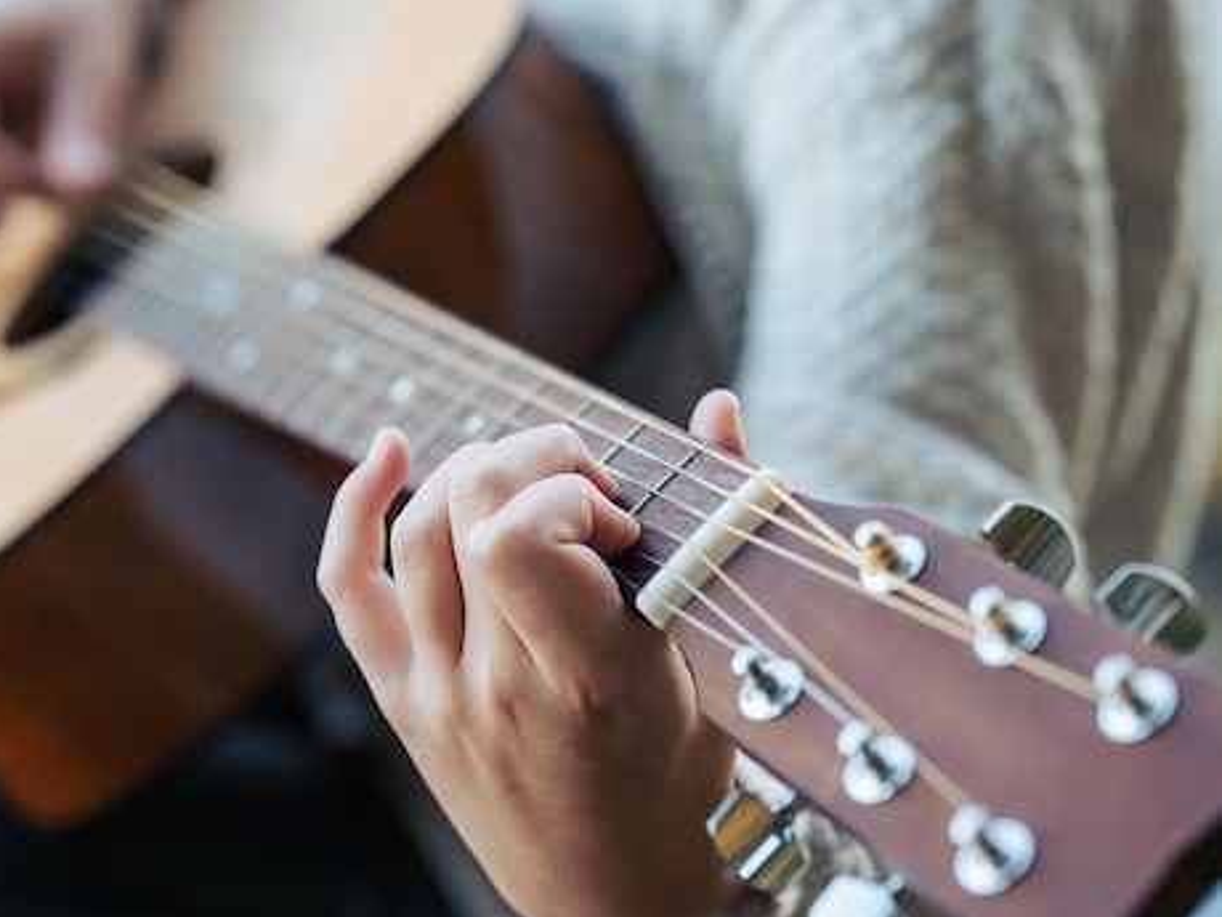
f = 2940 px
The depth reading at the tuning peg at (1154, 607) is 0.590 metres.
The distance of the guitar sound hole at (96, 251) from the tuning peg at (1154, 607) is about 0.524 metres.
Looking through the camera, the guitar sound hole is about 1.037 metres away.
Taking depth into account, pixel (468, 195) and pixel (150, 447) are 0.130 metres apart.
